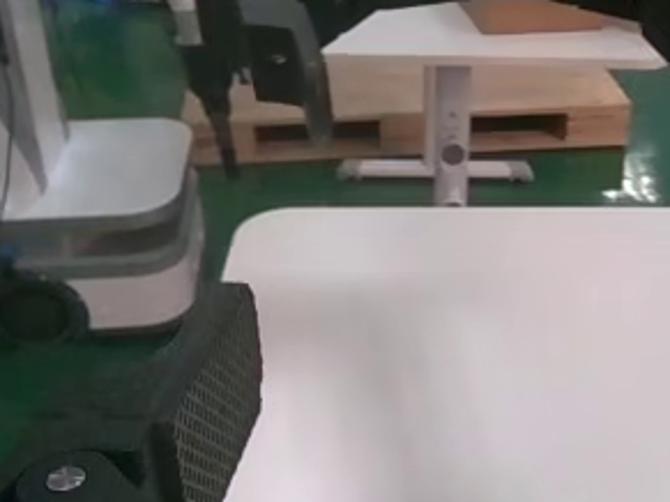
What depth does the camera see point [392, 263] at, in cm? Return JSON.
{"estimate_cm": 83.3}

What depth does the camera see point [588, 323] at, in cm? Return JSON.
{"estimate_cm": 72.9}

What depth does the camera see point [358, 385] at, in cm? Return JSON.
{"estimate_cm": 70.6}

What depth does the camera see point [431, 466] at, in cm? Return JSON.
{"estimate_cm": 63.0}

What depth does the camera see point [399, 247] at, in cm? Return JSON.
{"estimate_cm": 85.0}

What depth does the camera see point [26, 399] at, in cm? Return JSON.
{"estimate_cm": 180.6}

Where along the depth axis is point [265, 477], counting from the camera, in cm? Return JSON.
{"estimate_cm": 64.0}

